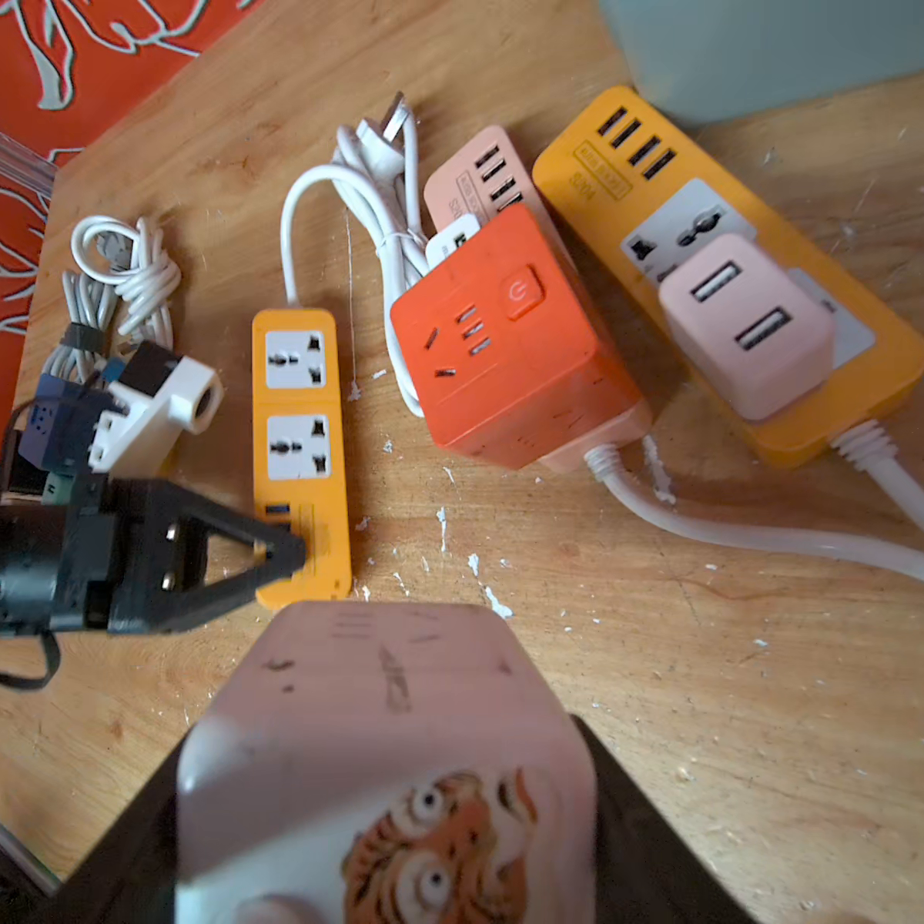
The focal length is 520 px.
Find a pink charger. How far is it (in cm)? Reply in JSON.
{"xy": [743, 328], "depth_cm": 13.9}
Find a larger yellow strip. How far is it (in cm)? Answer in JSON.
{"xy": [847, 376], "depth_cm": 15.9}
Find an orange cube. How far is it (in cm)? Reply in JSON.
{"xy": [510, 343], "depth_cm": 16.3}
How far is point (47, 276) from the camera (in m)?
0.661
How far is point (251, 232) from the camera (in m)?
0.417
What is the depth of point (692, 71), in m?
0.190
